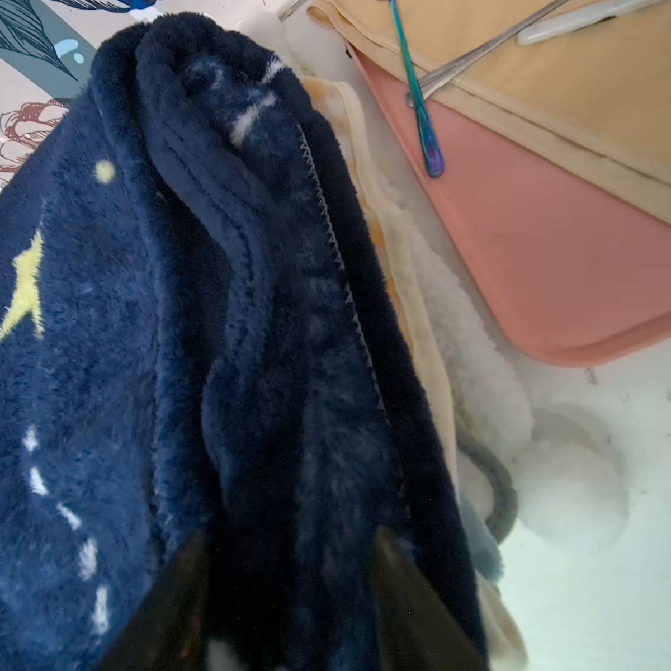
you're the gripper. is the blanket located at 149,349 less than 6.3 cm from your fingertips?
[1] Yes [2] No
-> 2
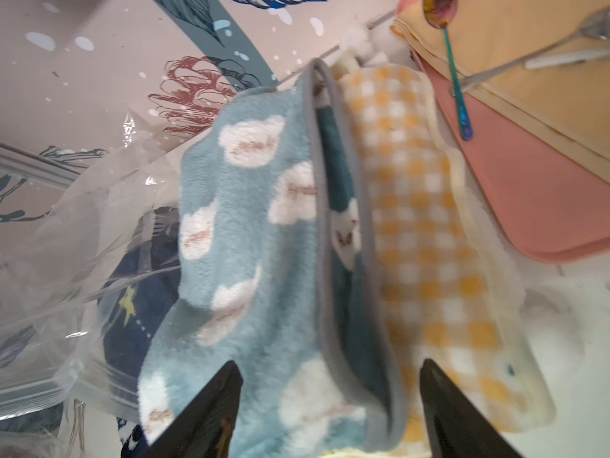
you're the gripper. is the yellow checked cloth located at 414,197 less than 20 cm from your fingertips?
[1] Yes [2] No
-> 1
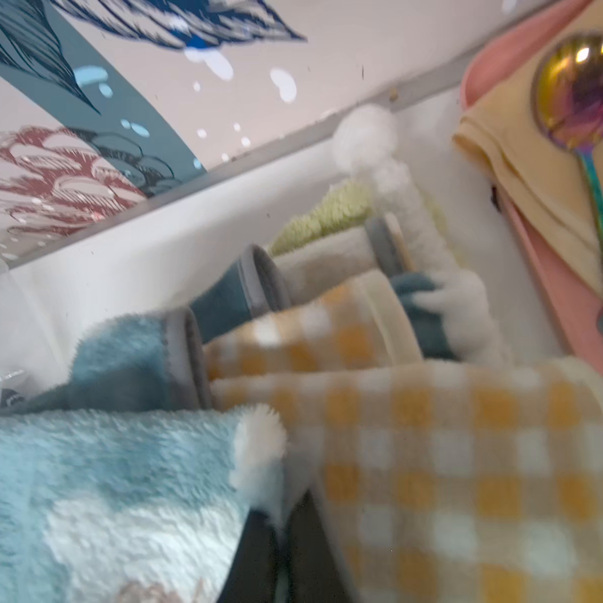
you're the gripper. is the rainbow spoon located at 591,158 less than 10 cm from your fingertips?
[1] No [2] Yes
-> 1
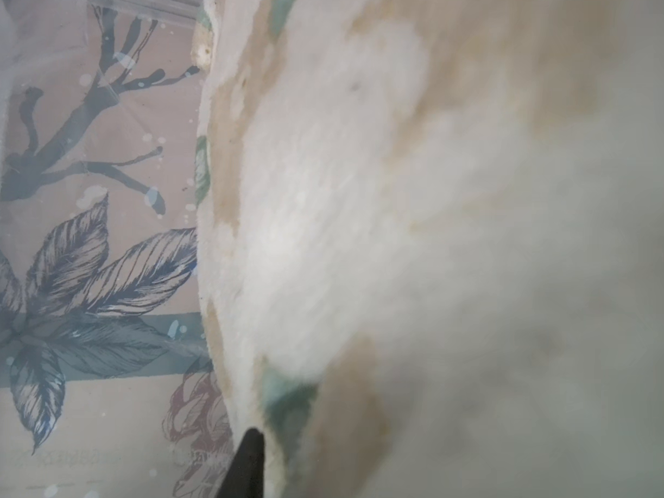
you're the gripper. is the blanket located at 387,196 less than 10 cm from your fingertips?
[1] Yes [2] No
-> 1
